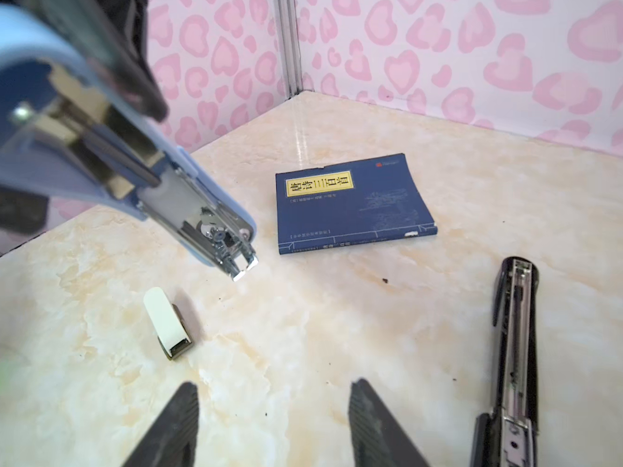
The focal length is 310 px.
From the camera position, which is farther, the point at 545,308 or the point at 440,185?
the point at 440,185

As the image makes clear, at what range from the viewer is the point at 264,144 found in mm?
590

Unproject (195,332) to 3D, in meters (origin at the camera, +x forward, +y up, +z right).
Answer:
(0.319, -0.097, -0.122)

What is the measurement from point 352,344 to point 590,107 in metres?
0.46

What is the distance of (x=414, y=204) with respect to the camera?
0.41 meters

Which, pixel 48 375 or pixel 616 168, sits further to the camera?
pixel 616 168

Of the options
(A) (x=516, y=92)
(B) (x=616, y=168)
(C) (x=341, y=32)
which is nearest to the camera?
(B) (x=616, y=168)

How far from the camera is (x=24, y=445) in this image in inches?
9.91

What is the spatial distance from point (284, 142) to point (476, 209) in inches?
13.06

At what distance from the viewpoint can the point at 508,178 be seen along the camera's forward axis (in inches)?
17.53

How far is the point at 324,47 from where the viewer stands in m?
0.71

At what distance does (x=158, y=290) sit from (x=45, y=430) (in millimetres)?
145

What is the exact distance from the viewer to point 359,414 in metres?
0.09

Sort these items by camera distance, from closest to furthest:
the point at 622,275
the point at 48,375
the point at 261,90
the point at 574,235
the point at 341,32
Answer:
the point at 48,375
the point at 622,275
the point at 574,235
the point at 341,32
the point at 261,90

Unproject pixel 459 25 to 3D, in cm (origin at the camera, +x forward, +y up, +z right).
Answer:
(52.1, 31.1, 23.2)

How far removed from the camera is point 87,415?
26.7cm

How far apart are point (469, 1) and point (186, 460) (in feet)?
2.06

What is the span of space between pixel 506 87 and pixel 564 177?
6.77 inches

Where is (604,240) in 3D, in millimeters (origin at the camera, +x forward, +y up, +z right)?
(361, -6, 293)

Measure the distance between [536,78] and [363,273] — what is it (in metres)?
0.40

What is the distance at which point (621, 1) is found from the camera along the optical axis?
40.8 centimetres

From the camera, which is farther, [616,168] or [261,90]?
[261,90]

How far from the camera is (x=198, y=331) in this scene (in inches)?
12.60
